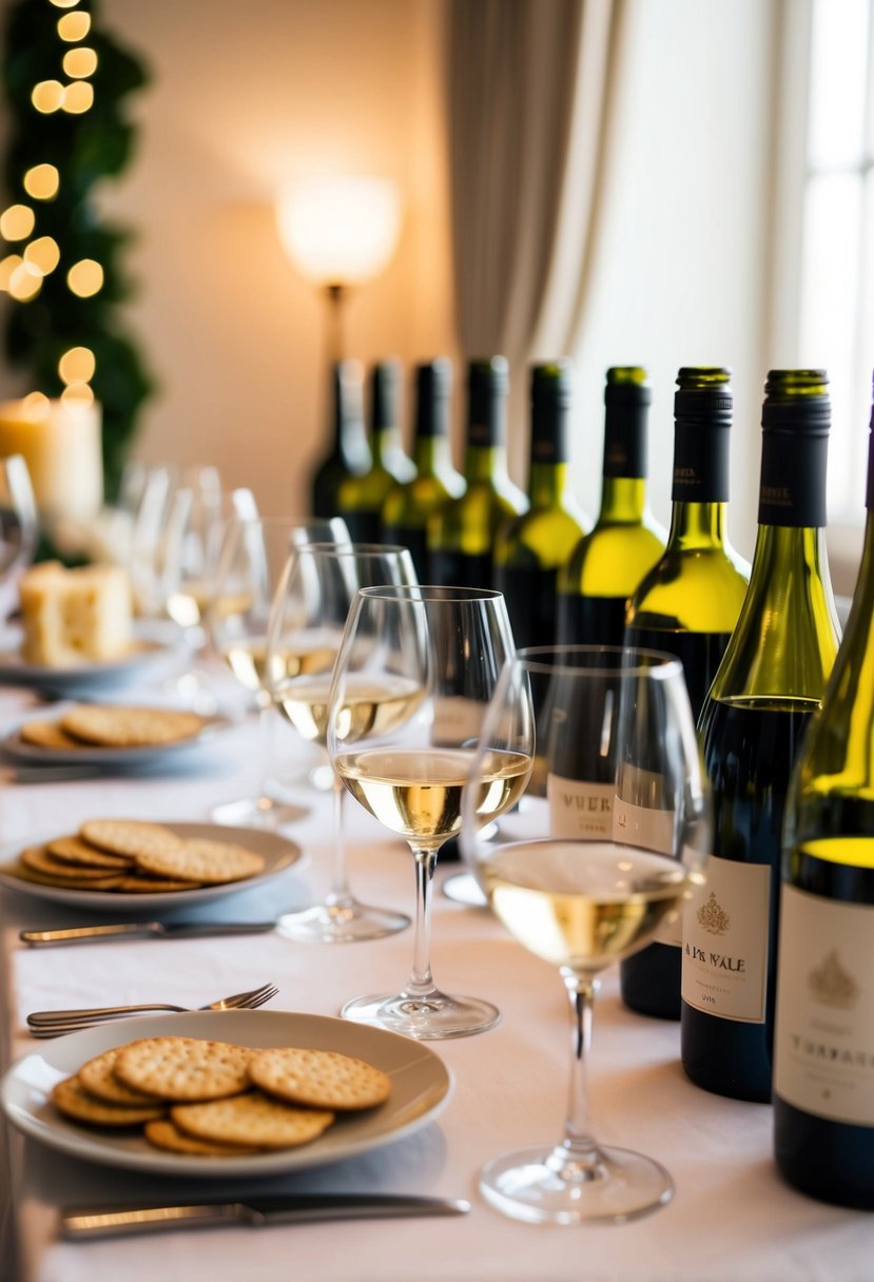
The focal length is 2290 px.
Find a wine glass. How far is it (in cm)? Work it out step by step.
Pixel: (589, 877)
Edge pixels: (569, 1221), (600, 646)
Apparent size = √((600 - 569)² + (1221 - 646)²) = 576 px
Actual size ≈ 21.2 cm
Depth = focal length · actual size / apparent size = 2290 · 21.2 / 576 = 84.3 cm
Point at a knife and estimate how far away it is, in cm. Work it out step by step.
Pixel: (253, 1212)
Edge pixels: (60, 1224), (464, 1202)
Apparent size = √((464 - 60)² + (1224 - 1202)²) = 405 px
Actual size ≈ 14.5 cm
Depth = focal length · actual size / apparent size = 2290 · 14.5 / 405 = 82.0 cm
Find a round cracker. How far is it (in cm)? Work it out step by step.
Pixel: (251, 1121)
Edge pixels: (171, 1117), (330, 1125)
Apparent size = √((330 - 171)² + (1125 - 1117)²) = 159 px
Actual size ≈ 5.9 cm
Depth = focal length · actual size / apparent size = 2290 · 5.9 / 159 = 85.0 cm
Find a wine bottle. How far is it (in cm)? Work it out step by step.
Pixel: (757, 743)
Edge pixels: (717, 1092), (809, 369)
Apparent size = √((809 - 717)² + (1092 - 369)²) = 729 px
Actual size ≈ 30.7 cm
Depth = focal length · actual size / apparent size = 2290 · 30.7 / 729 = 96.4 cm
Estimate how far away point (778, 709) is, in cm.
100.2
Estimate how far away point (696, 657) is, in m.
1.112
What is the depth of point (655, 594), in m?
1.131
